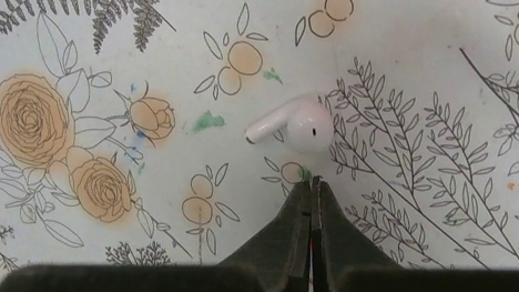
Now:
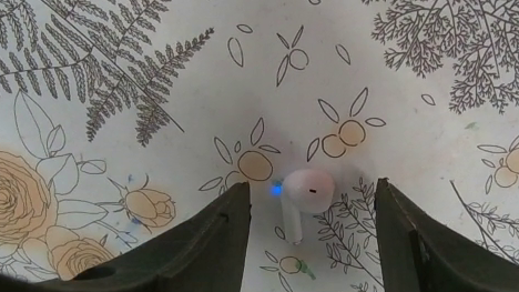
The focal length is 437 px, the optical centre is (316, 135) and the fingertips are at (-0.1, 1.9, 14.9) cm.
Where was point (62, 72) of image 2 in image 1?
out of view
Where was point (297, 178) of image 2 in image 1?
[288, 67]
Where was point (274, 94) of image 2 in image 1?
out of view
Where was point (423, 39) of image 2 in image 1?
out of view
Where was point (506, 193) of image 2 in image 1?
out of view
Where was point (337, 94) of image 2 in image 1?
out of view
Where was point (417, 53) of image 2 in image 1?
out of view
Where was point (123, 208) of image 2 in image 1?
[129, 120]
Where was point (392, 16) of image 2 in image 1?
out of view
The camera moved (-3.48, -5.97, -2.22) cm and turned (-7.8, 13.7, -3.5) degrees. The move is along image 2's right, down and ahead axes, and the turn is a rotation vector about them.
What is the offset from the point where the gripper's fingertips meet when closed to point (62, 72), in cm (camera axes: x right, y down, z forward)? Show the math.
In image 1: out of view, so can't triangulate
Depth ≈ 14.8 cm
Right of the camera = (x − centre x) × depth / focal length = (62 − 316) × 14.8 / 437 = -8.6 cm
Down from the camera = (y − centre y) × depth / focal length = (72 − 135) × 14.8 / 437 = -2.1 cm
Offset = (right, down, depth) − fingertips = (-8.6, -2.1, 14.8) − (-0.1, 1.9, 14.9) = (-8.5, -4.0, -0.1) cm
Is that point where the fingertips would close? no
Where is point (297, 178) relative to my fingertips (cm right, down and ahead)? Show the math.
In image 1: (288, 67)
Lens distortion: small
Without the rotation = (288, 67) rotated by (7.8, -13.7, 3.5) degrees = (183, -6)
Disparity in y = -6 − 178 = -184 px
Pixels from centre = -6 − 135 = -141 px
Depth = (focal length × move down − pixels from centre × move ahead) / disparity = (437 × (-5.97) − (-141) × (-2.22)) / (-184) = (-2608.89 − 313.02) / (-184) = -2921.91 / (-184) = 15.9 cm
Right of the camera = (x − centre x) × depth / focal length = (297 − 316) × 15.9 / 437 = -0.7 cm
Down from the camera = (y − centre y) × depth / focal length = (178 − 135) × 15.9 / 437 = 1.6 cm
Offset = (right, down, depth) − fingertips = (-0.7, 1.6, 15.9) − (-0.1, 1.9, 14.9) = (-0.6, -0.3, 1.0) cm
Is that point where the fingertips would close? maybe
